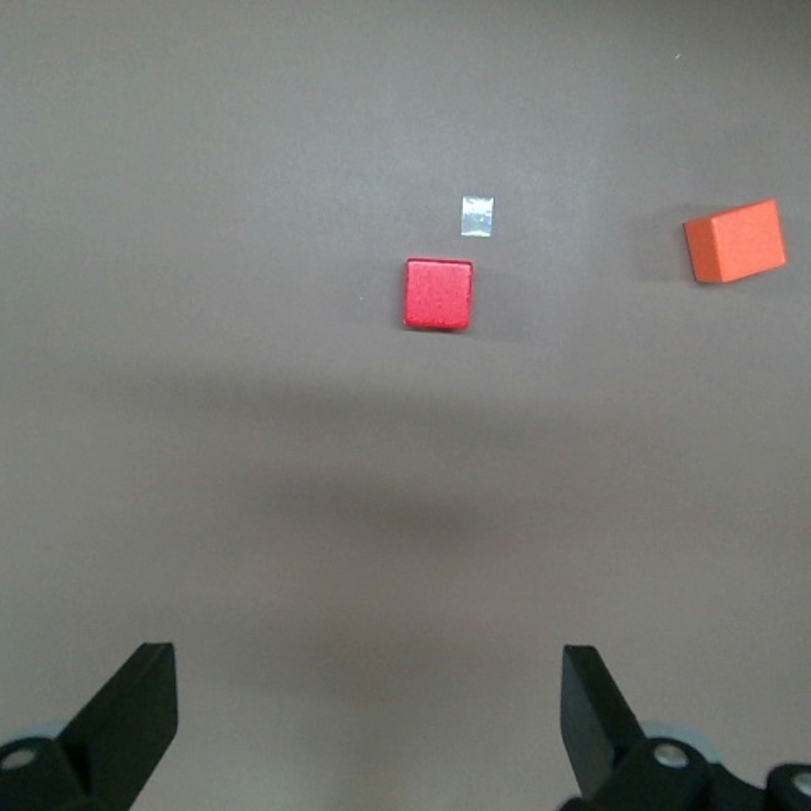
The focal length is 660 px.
Prompt: If you widened the canvas to add room next to the small matte red cube at pixel column 438, row 283 on the side away from the orange cube at pixel column 735, row 244, which edge would you extend, left or right?
Response: left

Prompt: Moving the center of a region of interest from the orange cube at pixel column 735, row 244 over to the small matte red cube at pixel column 438, row 283, is the horizontal move to the left or right?
Response: left

